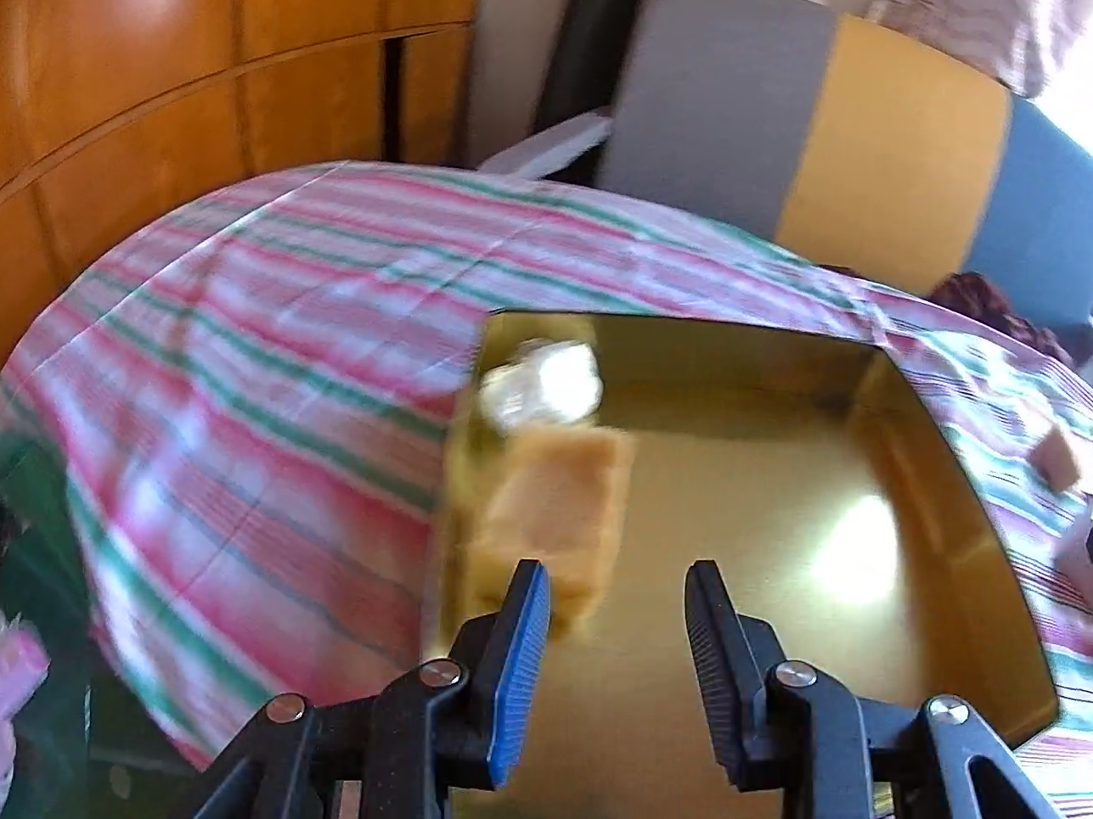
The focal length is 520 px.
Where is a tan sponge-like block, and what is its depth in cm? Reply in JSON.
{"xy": [554, 507], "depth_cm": 21.3}
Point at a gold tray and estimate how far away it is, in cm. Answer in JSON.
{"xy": [790, 457], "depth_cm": 31.3}
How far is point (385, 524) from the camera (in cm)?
24.2
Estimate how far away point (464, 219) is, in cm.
47.1
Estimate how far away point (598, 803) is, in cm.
17.1
